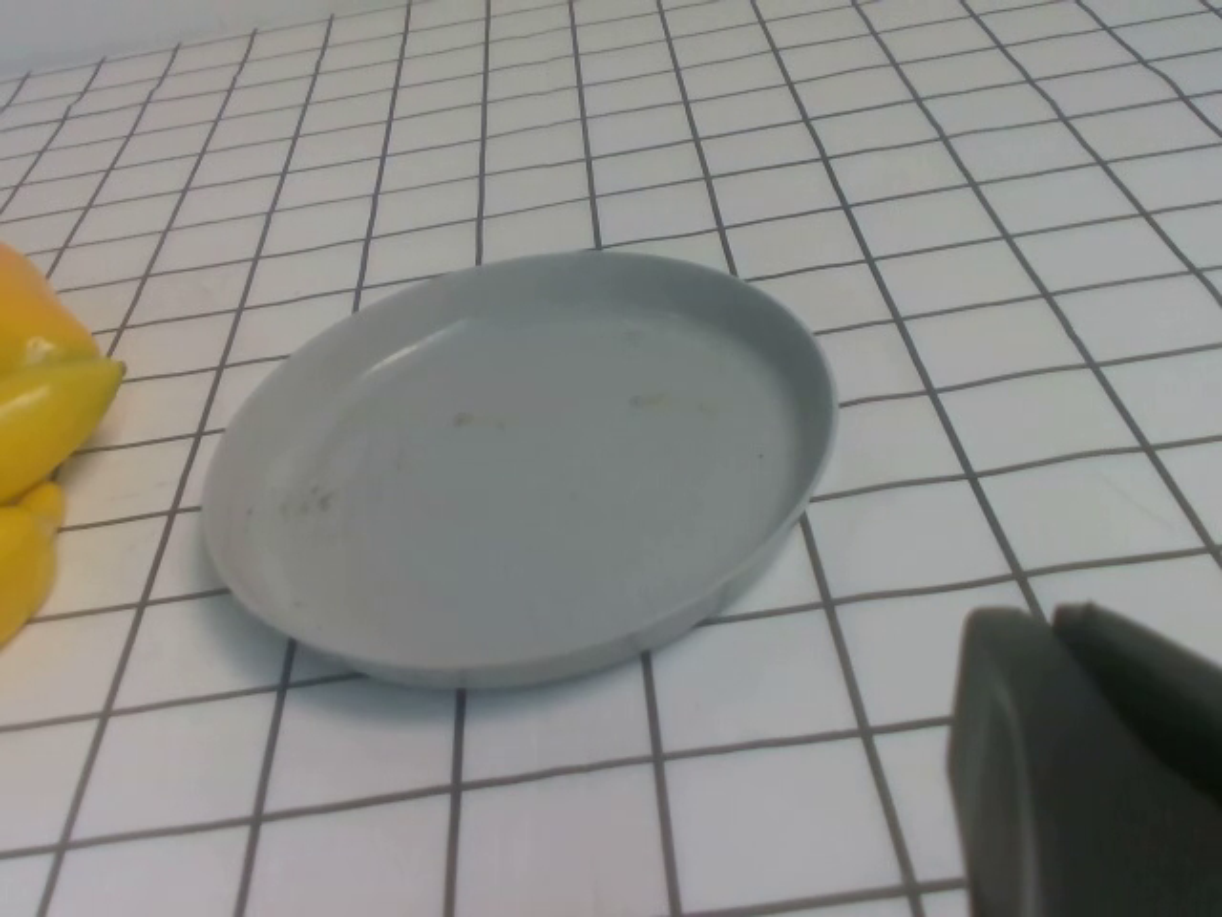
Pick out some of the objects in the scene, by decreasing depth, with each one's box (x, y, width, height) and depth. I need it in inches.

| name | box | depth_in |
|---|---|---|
| yellow plastic banana | [0, 357, 124, 145] | 14.4 |
| gray round plate | [202, 252, 634, 436] | 14.1 |

